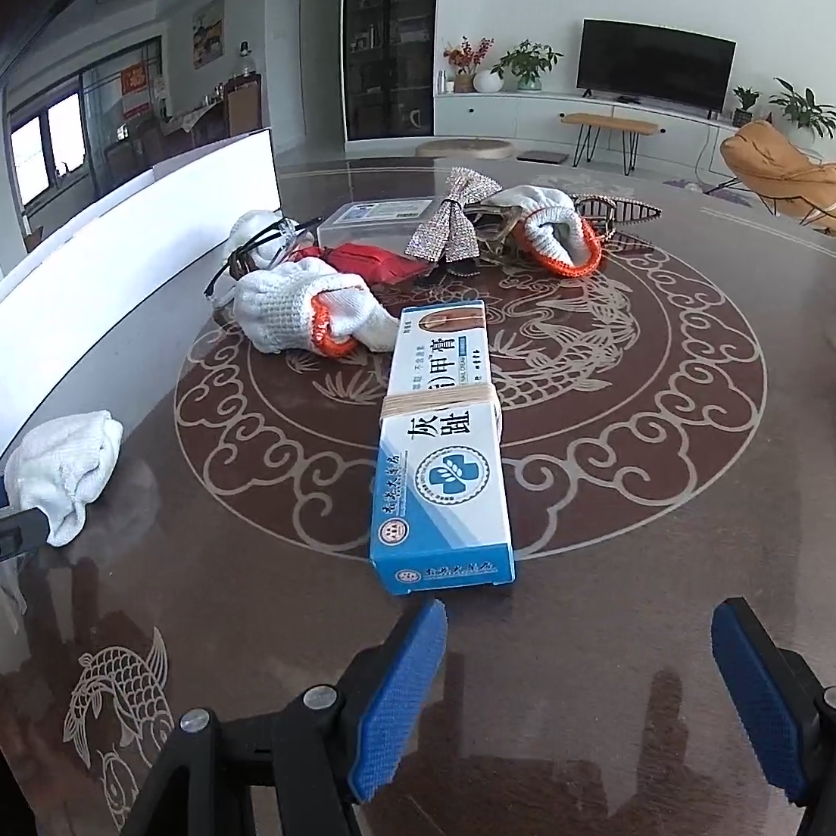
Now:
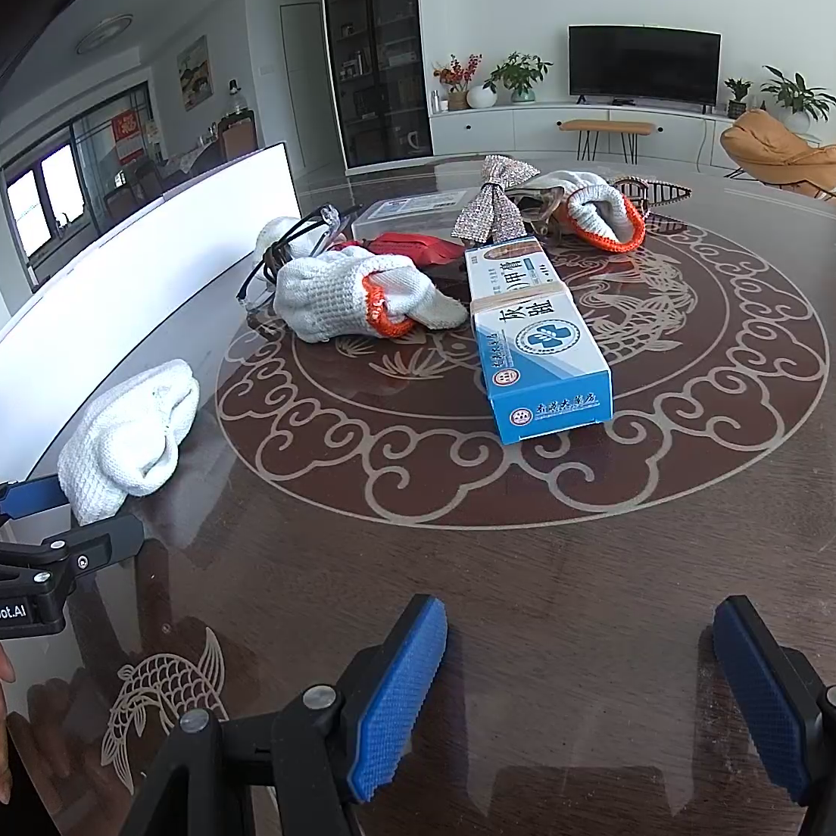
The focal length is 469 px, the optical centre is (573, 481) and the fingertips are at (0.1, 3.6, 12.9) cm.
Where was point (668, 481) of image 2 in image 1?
[567, 532]
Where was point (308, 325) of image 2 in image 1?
[261, 338]
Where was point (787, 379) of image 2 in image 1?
[712, 428]
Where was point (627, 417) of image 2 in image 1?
[538, 462]
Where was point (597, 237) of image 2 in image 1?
[551, 260]
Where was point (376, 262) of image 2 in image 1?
[326, 281]
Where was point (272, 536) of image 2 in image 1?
[213, 547]
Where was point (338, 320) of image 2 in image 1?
[287, 336]
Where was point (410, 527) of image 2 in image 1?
[328, 554]
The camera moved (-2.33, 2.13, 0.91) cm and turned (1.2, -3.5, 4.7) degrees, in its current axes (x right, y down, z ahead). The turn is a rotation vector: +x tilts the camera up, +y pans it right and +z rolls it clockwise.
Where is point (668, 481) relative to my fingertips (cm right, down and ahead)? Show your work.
In image 1: (567, 532)
Lens distortion: small
Without the rotation = (567, 532) rotated by (-1.2, 3.5, -4.7) degrees = (600, 541)
Parallax in x = 600 - 668 = -68 px
Pixels from centre = 600 - 573 = 27 px
Depth = (focal length * move right - pixels from centre * move ahead) / parallax = (469 * (-2.33) - 27 * 0.91) / (-68) = (-1092.77 - 24.57) / (-68) = -1117.34 / (-68) = 16.4 cm
Right of the camera = (x - centre x) * depth / focal length = (668 - 573) * 16.4 / 469 = 3.3 cm
Down from the camera = (y - centre y) * depth / focal length = (481 - 481) * 16.4 / 469 = 0.0 cm
Offset = (right, down, depth) - fingertips = (3.3, 0.0, 16.4) - (0.1, 3.6, 12.9) = (3.2, -3.6, 3.5) cm
Would closing now pinch that exact spot? no
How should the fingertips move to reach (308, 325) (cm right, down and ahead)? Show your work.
In image 1: (261, 338)
Lens distortion: large, but it has little effect on this depth
Without the rotation = (261, 338) rotated by (-1.2, 3.5, -4.7) degrees = (293, 378)
Parallax in y = 378 - 325 = 53 px
Pixels from centre = 378 - 481 = -103 px
Depth = (focal length * move down - pixels from centre * move ahead) / parallax = (469 * 2.13 - (-103) * 0.91) / 53 = (998.97 - (-93.73)) / 53 = 1092.7 / 53 = 20.6 cm
Right of the camera: about -13.8 cm
Down from the camera: about -8.1 cm
Offset = (right, down, depth) - fingertips = (-13.8, -8.1, 20.6) - (0.1, 3.6, 12.9) = (-13.9, -11.7, 7.7) cm
Would closing now pinch that exact spot? no
